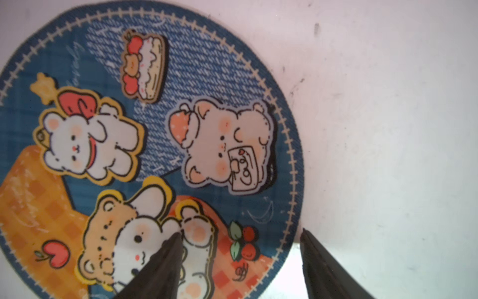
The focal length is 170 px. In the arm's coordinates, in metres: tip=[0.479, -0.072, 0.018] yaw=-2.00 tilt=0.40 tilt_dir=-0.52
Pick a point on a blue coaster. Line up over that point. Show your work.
Blue coaster: at (155, 155)
Going straight down, the gripper lands at: (239, 237)
Offset right in the picture ≈ -0.046 m
Offset up in the picture ≈ 0.046 m
Picture right, in the arm's axes = (cos(yaw), sin(yaw)) = (cos(-2.00), sin(-2.00)) = (-0.416, -0.909)
Picture up, in the arm's axes = (-sin(yaw), cos(yaw)) = (0.909, -0.416)
Move = offset right × picture right + offset up × picture up = -0.046 × (-0.416, -0.909) + 0.046 × (0.909, -0.416) = (0.061, 0.023) m
Goal = tip + move = (0.479, -0.072) + (0.061, 0.023) = (0.540, -0.049) m
Length of the move = √(0.061² + 0.023²) = 0.065 m
Lined up to begin with (within 0.02 m)? 0.065 ≥ 0.02, so no
